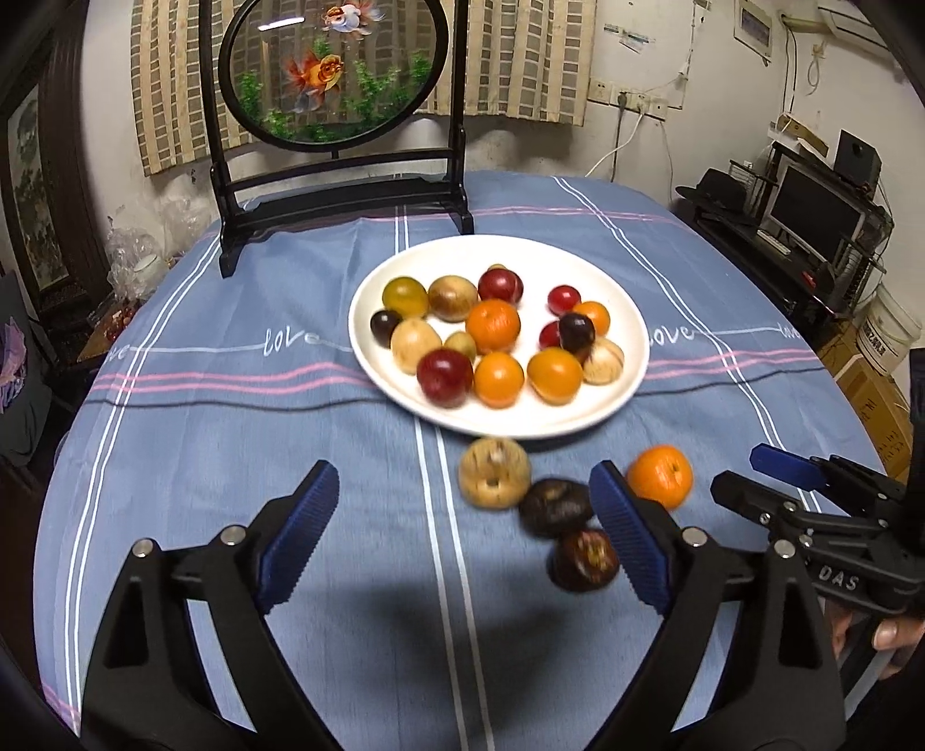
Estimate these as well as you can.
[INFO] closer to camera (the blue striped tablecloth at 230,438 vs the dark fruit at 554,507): dark fruit
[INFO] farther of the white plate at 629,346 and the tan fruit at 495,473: white plate
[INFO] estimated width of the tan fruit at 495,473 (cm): 4.2
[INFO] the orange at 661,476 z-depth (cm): 18.6
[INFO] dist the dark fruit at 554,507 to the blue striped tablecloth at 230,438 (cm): 23.1
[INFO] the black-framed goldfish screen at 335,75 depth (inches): 12.6
